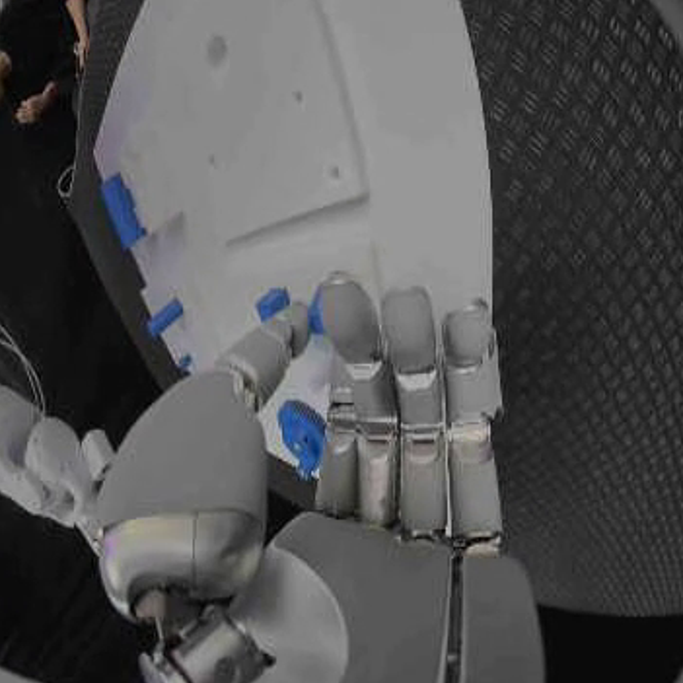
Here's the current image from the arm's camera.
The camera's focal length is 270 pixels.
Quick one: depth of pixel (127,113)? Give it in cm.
15.4
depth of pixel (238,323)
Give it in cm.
20.6
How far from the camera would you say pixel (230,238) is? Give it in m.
0.154
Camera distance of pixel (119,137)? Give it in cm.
17.2
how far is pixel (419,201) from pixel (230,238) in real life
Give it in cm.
11.4
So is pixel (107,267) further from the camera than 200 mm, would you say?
yes
